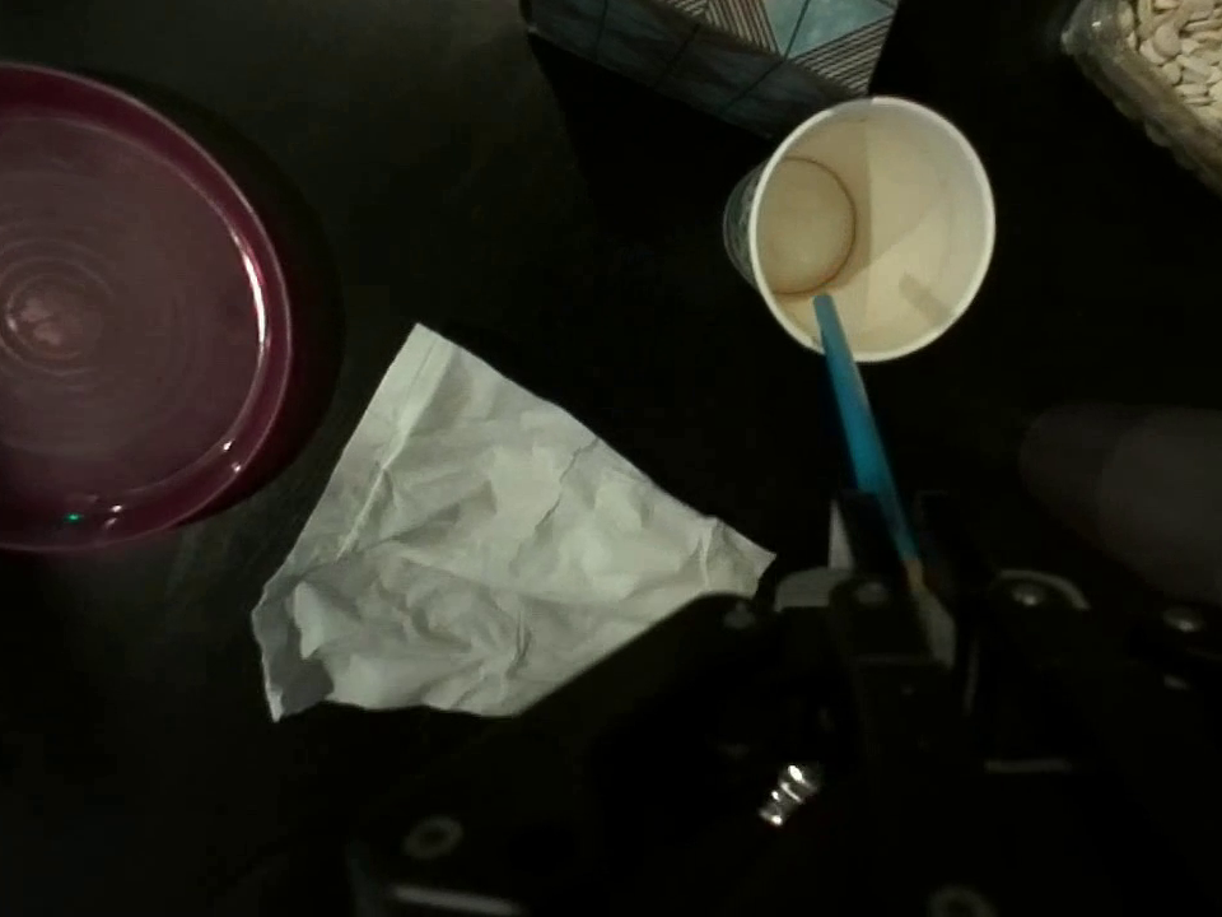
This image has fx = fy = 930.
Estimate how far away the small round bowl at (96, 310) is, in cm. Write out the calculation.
Physical size: about 17.8 cm
Edge pixels: (96, 83), (96, 545)
Apparent size = 545 - 83 = 462 px
Distance from the camera = focal length * physical size / apparent size = 930 * 17.8 / 462 = 35.8 cm
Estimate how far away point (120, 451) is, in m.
0.385
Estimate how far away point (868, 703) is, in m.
0.096
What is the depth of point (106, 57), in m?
0.360
